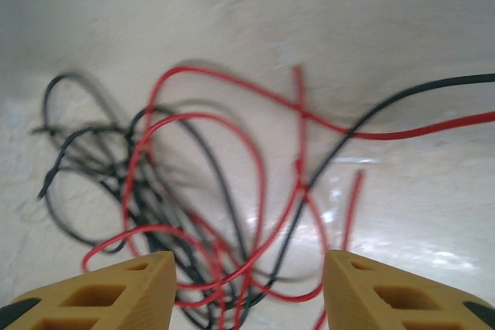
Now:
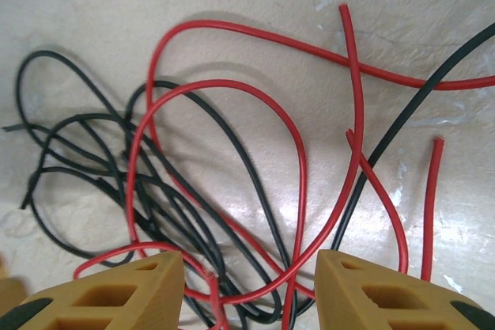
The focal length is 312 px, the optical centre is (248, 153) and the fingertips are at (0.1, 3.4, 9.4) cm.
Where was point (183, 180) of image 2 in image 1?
[170, 188]
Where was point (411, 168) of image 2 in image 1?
[343, 194]
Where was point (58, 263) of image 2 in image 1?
[62, 247]
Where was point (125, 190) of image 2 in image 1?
[123, 191]
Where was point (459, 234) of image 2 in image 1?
[375, 248]
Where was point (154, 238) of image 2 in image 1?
[143, 232]
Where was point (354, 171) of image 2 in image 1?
[299, 192]
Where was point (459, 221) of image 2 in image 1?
[375, 238]
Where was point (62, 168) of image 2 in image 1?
[74, 168]
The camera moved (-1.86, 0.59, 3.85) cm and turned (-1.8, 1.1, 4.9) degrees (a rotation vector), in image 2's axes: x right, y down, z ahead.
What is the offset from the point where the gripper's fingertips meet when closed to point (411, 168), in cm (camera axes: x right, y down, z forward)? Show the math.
Match in image 1: (343, 194)
Lens distortion: small
Without the rotation = (343, 194) rotated by (1.8, -1.1, -4.9) degrees = (339, 176)
Shift in x = 339 - 411 = -72 px
Pixels from centre = 339 - 248 = 91 px
Depth = (focal length * move right - pixels from centre * move ahead) / shift = (312 * (-1.86) - 91 * 3.85) / (-72) = (-580.32 - 350.35) / (-72) = -930.67 / (-72) = 12.9 cm
Right of the camera = (x - centre x) * depth / focal length = (411 - 248) * 12.9 / 312 = 6.7 cm
Down from the camera = (y - centre y) * depth / focal length = (168 - 153) * 12.9 / 312 = 0.6 cm
Offset = (right, down, depth) - fingertips = (6.7, 0.6, 12.9) - (0.1, 3.4, 9.4) = (6.6, -2.8, 3.5) cm
If I closed now, would that point be between the fingertips? no
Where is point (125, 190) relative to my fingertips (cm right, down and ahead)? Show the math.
Match in image 1: (123, 191)
Lens distortion: small
Without the rotation = (123, 191) rotated by (1.8, -1.1, -4.9) degrees = (120, 192)
Shift in x = 120 - 125 = -5 px, too small to triangulate
Depth by eye: about 16.7 cm
Right of the camera = (x - centre x) * depth / focal length = (125 - 248) * 16.7 / 312 = -6.6 cm
Down from the camera = (y - centre y) * depth / focal length = (190 - 153) * 16.7 / 312 = 2.0 cm
Offset = (right, down, depth) - fingertips = (-6.6, 2.0, 16.7) - (0.1, 3.4, 9.4) = (-6.7, -1.4, 7.3) cm
If I closed now, would that point be between the fingertips? no
